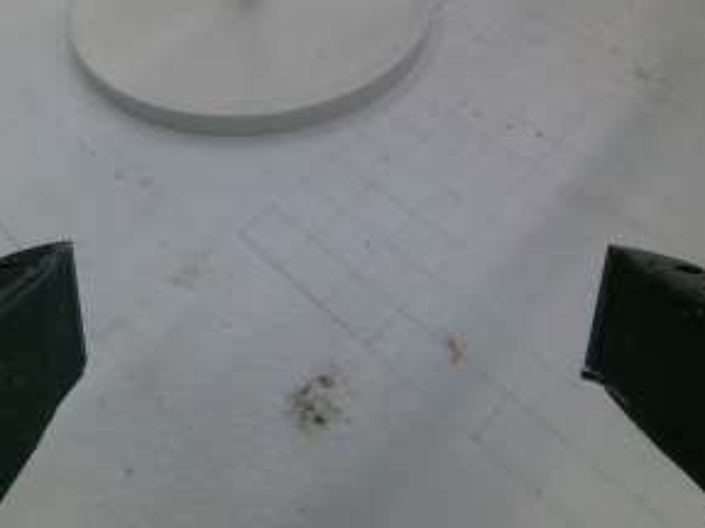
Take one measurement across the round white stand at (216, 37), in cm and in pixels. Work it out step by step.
True span: about 19.4 cm
Edge pixels: (74, 37), (424, 37)
Apparent span = 424 - 74 = 350 px
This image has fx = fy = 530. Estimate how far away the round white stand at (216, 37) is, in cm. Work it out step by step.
Depth = focal length * true span / apparent span = 530 * 19.4 / 350 = 29.4 cm
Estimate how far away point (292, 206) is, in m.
0.24
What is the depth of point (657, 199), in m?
0.23
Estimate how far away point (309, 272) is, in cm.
22.1
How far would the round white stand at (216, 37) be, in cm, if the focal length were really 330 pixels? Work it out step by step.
Depth = focal length * true span / apparent span = 330 * 19.4 / 350 = 18.3 cm
